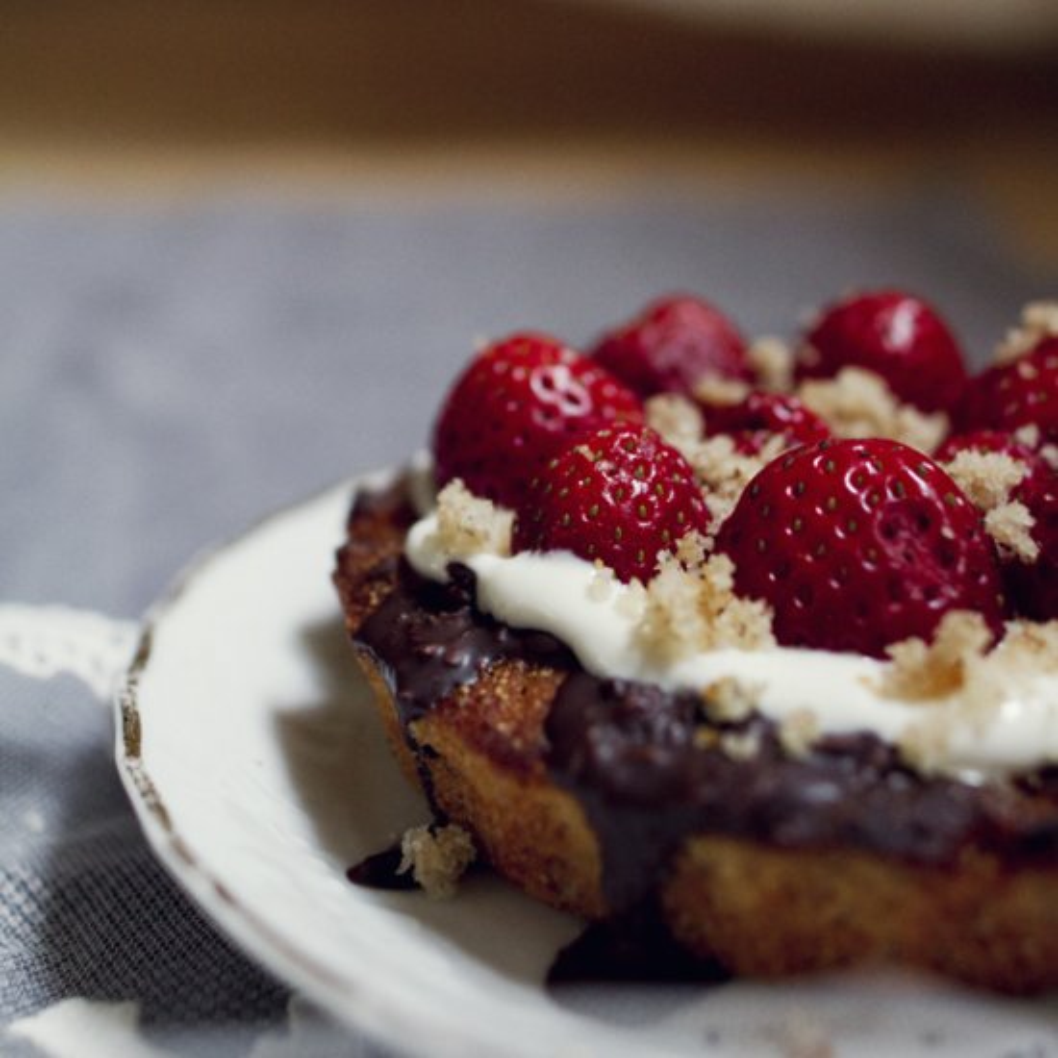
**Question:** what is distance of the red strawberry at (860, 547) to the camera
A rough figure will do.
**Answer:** 23 cm

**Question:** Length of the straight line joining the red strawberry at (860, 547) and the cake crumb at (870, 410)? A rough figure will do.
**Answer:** 6 cm

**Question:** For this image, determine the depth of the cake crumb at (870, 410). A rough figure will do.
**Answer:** 28 cm

